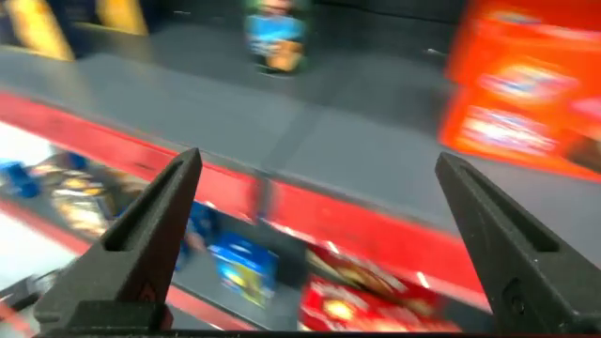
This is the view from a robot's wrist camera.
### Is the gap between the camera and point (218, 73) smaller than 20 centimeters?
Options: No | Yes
No

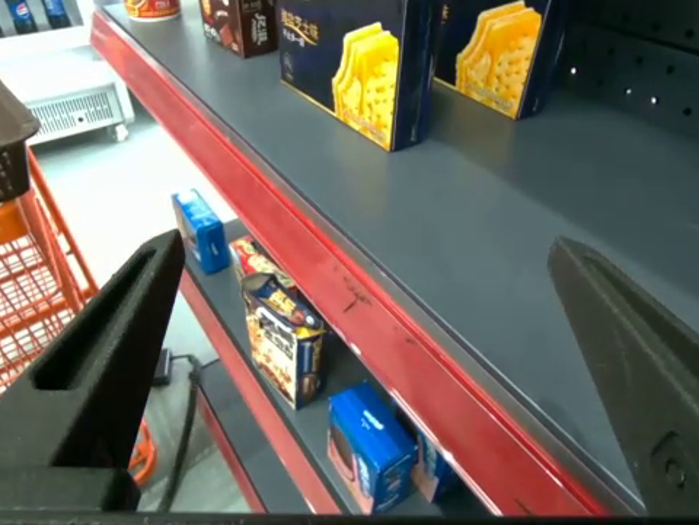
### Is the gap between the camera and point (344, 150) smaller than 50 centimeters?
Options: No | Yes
Yes

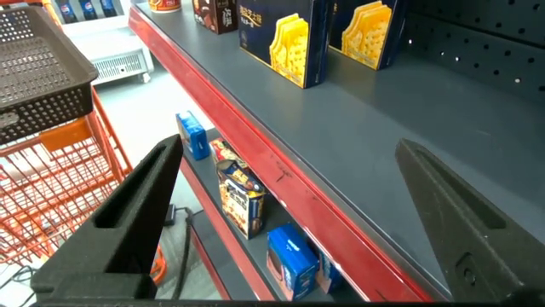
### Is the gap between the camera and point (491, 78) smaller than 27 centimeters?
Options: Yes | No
No

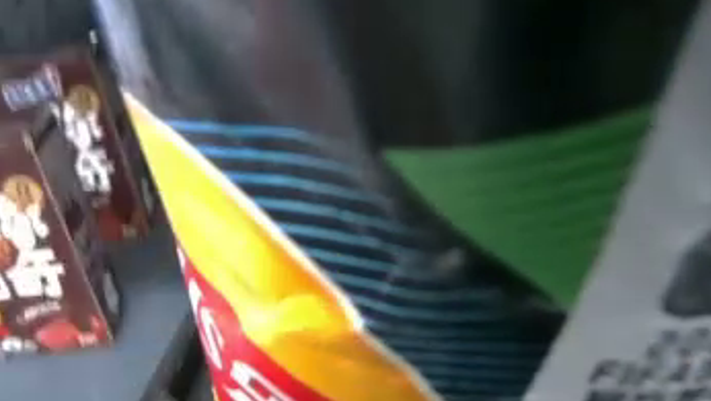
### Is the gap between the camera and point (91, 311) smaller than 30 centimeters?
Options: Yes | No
No

